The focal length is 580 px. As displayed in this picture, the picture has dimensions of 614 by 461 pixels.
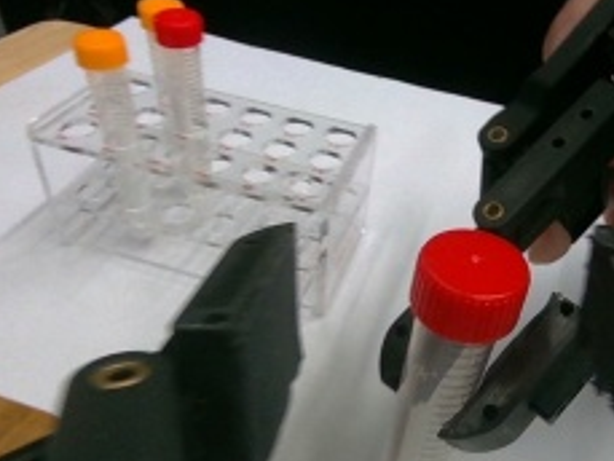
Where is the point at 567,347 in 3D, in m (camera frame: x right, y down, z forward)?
(0.057, 0.025, 0.120)

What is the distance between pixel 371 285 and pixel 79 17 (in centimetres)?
137.4

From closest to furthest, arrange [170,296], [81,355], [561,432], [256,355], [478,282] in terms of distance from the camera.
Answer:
[256,355] < [478,282] < [561,432] < [81,355] < [170,296]

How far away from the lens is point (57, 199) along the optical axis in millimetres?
325

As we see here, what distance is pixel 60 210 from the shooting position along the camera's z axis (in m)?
0.33

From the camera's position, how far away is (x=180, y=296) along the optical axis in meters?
0.31

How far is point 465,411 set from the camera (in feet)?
0.40

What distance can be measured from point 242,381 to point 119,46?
0.23 m

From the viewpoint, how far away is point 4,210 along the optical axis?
366 mm

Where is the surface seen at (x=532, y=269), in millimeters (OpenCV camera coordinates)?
(134, 23, 332)

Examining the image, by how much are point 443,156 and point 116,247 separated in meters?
0.23

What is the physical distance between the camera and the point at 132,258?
0.33m

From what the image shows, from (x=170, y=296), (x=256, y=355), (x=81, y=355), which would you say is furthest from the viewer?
(x=170, y=296)

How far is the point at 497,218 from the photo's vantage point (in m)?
0.14

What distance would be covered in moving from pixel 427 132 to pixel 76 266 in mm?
266

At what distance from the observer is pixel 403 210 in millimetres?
376

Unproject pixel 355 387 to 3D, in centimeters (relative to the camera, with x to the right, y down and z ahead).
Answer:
(2.3, 7.4, 27.1)

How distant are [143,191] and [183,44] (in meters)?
0.08

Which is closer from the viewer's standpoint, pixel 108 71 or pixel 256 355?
pixel 256 355

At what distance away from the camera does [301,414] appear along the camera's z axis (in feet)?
0.86

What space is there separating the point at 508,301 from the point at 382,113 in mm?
385

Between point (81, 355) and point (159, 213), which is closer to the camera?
point (81, 355)

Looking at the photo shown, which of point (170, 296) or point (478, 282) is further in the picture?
point (170, 296)
